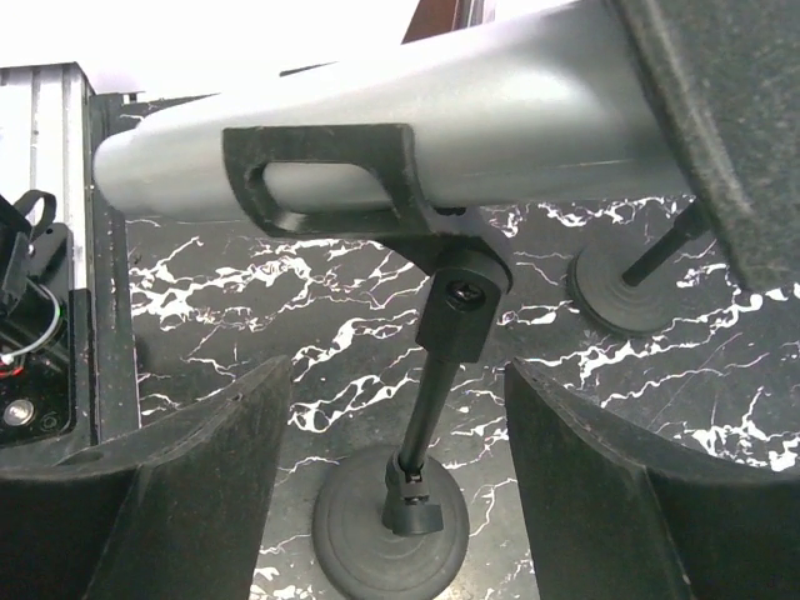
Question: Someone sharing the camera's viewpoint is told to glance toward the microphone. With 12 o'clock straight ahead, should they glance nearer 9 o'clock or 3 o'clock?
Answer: 3 o'clock

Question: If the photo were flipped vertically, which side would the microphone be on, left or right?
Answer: right

